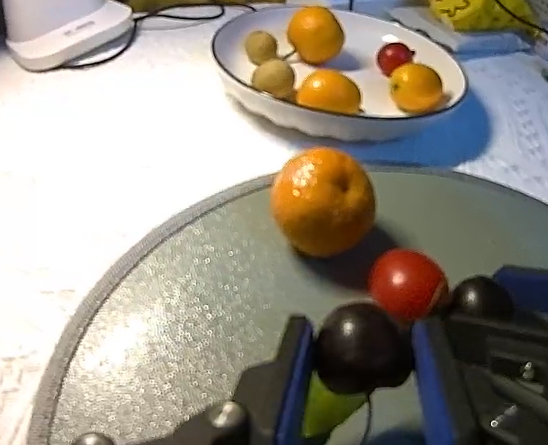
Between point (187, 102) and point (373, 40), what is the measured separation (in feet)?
0.55

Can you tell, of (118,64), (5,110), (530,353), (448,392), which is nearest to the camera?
(448,392)

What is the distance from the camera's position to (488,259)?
0.20 meters

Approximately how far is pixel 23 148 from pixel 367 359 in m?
0.23

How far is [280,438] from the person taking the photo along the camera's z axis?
0.07 meters

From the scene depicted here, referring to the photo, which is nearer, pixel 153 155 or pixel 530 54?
pixel 153 155

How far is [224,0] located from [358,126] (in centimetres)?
28.0

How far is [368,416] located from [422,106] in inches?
7.95

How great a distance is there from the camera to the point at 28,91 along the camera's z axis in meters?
0.28

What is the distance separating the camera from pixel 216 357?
0.16 m

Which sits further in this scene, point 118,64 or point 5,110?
point 118,64

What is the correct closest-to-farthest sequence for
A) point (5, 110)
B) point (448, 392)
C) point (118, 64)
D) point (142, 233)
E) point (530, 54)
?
point (448, 392) < point (142, 233) < point (5, 110) < point (118, 64) < point (530, 54)

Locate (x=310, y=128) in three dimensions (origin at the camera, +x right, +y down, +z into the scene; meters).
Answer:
(0.019, -0.051, 0.241)

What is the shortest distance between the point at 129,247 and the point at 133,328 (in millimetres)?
43

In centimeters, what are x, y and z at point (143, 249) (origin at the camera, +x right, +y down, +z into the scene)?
(-5.7, 1.1, 18.9)

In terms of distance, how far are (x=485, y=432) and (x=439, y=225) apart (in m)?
0.15

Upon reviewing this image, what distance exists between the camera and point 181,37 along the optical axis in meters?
0.35

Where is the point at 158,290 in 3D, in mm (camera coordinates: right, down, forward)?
(-47, 27, 175)

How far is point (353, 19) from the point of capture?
347 mm

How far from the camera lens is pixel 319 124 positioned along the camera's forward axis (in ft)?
0.77

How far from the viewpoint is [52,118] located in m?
0.26

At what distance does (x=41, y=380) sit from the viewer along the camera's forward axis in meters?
0.14

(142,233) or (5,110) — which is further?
(5,110)
